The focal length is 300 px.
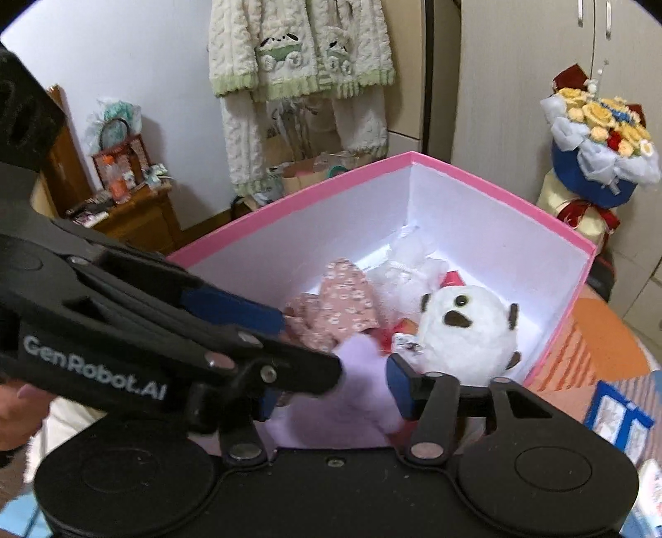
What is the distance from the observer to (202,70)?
99.9cm

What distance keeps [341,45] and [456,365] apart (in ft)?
3.112

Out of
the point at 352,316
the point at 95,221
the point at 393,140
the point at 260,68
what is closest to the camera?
the point at 352,316

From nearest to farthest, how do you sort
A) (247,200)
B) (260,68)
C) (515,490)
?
1. (515,490)
2. (260,68)
3. (247,200)

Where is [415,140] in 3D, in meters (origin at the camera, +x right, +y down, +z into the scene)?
(0.288, -0.549, 0.985)

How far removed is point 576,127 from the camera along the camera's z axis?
336mm

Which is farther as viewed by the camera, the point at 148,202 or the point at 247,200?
the point at 247,200

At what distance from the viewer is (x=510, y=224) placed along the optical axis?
9.33 inches

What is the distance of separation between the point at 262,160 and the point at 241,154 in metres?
0.079

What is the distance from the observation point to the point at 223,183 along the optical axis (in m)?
1.437

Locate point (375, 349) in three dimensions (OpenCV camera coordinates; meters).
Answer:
(0.025, 0.035, 0.184)

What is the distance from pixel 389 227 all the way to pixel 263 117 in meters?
0.736

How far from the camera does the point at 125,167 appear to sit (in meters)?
0.856

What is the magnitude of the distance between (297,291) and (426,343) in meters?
0.140

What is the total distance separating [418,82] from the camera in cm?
82.4

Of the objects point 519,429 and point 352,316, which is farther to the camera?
point 352,316

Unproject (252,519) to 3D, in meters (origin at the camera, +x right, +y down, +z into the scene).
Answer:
(-0.014, 0.037, 0.039)

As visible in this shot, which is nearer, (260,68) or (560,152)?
(560,152)

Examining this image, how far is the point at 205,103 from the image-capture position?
1112 millimetres

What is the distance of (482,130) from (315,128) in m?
0.785

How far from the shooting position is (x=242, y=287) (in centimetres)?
24.7

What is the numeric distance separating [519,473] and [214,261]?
0.722 feet

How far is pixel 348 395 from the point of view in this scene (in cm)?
17.4
